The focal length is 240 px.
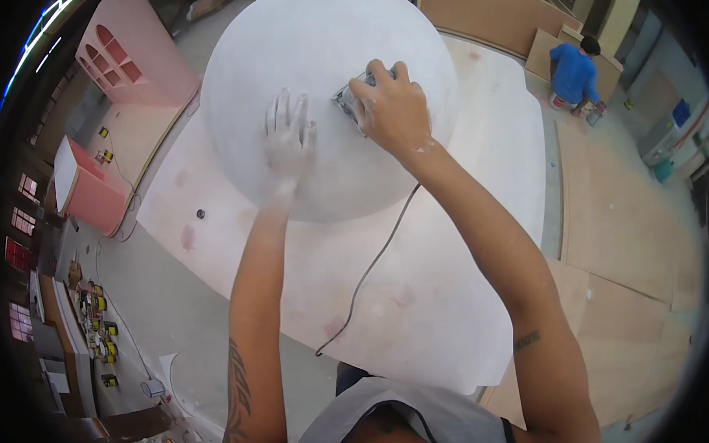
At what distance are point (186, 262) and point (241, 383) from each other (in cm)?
70.5

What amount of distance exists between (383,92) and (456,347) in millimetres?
648

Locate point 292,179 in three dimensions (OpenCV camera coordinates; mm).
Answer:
(-114, -76, 430)

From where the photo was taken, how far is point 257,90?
393mm

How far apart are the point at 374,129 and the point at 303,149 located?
167 millimetres

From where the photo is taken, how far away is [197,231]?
73.7cm

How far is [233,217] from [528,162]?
1197 millimetres

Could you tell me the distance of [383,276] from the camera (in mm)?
629

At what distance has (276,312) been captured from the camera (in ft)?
1.05

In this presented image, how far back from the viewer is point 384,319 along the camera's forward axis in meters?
0.60

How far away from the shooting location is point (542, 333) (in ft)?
0.60

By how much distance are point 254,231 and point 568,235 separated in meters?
2.00

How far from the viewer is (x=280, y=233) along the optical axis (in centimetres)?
38.3

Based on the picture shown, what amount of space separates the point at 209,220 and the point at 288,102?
0.57 m

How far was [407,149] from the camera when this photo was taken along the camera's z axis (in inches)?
11.58

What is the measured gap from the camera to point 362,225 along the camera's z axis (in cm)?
62.6

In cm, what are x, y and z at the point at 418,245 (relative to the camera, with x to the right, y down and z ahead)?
(16.7, 6.5, 61.5)

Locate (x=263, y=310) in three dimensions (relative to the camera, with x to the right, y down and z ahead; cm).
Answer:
(-12.1, 12.0, 29.1)
